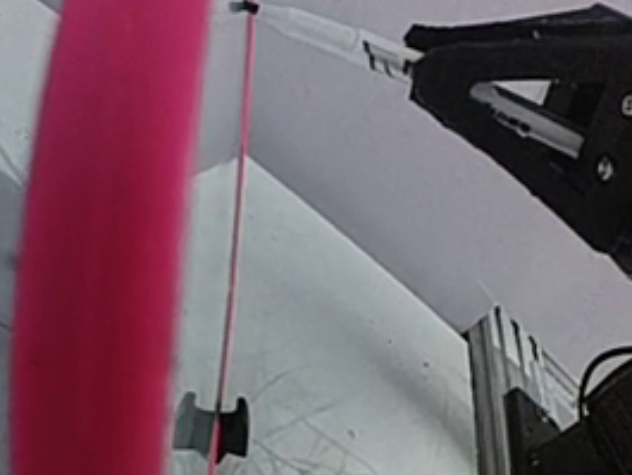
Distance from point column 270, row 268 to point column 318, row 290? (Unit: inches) approx. 1.9 inches
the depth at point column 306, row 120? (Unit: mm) approx. 684 millimeters
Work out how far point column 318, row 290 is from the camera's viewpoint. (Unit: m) approx. 0.597 meters
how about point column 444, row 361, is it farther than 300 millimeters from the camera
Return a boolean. true
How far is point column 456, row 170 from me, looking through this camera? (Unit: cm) approx. 69.7 centimeters
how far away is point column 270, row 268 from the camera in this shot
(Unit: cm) approx. 56.7 centimeters
